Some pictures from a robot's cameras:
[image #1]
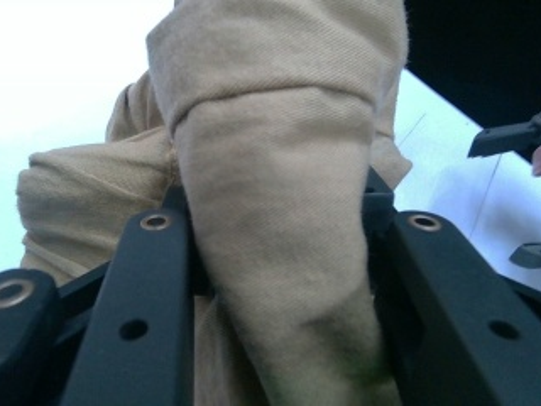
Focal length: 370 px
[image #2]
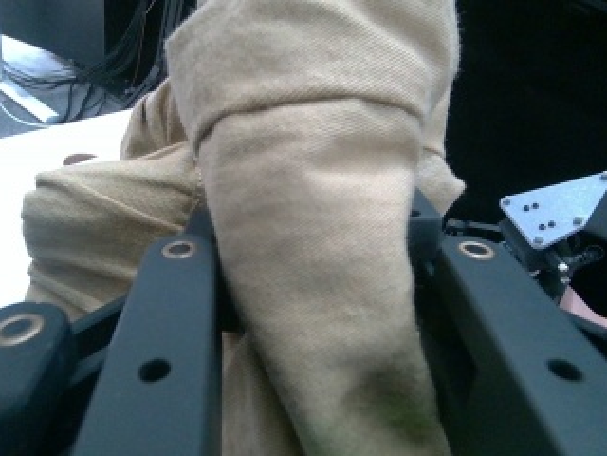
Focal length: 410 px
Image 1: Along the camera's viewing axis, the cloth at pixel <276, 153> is 7.2 cm out.
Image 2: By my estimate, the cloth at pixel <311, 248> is 7.2 cm from the camera.
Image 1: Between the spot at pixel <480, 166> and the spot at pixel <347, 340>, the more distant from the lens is the spot at pixel <480, 166>.
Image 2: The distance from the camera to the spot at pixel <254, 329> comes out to 7.5 cm.
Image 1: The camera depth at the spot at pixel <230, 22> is 7.5 cm.
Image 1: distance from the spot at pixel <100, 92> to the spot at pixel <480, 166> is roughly 36.7 cm
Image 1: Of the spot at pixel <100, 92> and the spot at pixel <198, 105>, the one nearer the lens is the spot at pixel <198, 105>.
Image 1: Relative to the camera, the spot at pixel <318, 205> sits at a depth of 7.2 cm.
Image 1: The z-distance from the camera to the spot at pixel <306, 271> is 7.1 cm.
